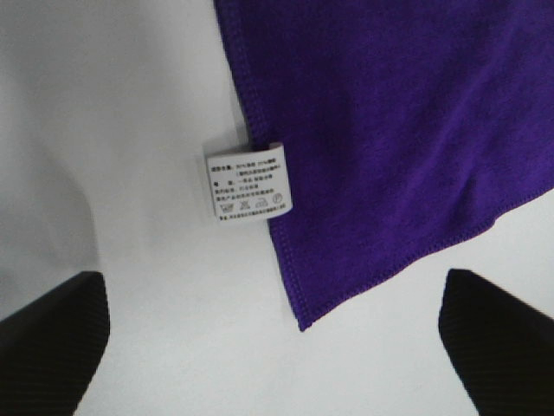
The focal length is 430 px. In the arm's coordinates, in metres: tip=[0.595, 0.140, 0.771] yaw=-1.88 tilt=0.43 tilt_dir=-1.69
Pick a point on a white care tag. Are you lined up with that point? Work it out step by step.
White care tag: at (248, 182)
Where the gripper would land: (228, 247)
Offset right in the picture: about 0.006 m
Offset up in the picture: about 0.024 m
Picture right, in the arm's axes = (cos(yaw), sin(yaw)) = (cos(-1.88), sin(-1.88)) = (-0.304, -0.953)
Picture up, in the arm's axes = (-sin(yaw), cos(yaw)) = (0.953, -0.304)
Move = offset right * picture right + offset up * picture up = 0.006 * (-0.304, -0.953) + 0.024 * (0.953, -0.304) = (0.021, -0.013) m
New position = tip + move = (0.595, 0.140) + (0.021, -0.013) = (0.616, 0.127) m
Length of the move = sqrt(0.021^2 + (-0.013)^2) = 0.025 m
Lined up (within 0.02 m)? 0.025 >= 0.02, so no
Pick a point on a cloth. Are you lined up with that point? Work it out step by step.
Cloth: at (409, 108)
Where the gripper would land: (228, 247)
Offset right in the picture: about 0.078 m
Offset up in the picture: about 0.048 m
Picture right, in the arm's axes = (cos(yaw), sin(yaw)) = (cos(-1.88), sin(-1.88)) = (-0.304, -0.953)
Picture up, in the arm's axes = (-sin(yaw), cos(yaw)) = (0.953, -0.304)
Move = offset right * picture right + offset up * picture up = 0.078 * (-0.304, -0.953) + 0.048 * (0.953, -0.304) = (0.022, -0.089) m
New position = tip + move = (0.595, 0.140) + (0.022, -0.089) = (0.617, 0.051) m
Length of the move = sqrt(0.022^2 + (-0.089)^2) = 0.092 m
Lined up (within 0.02 m)? 0.092 >= 0.02, so no
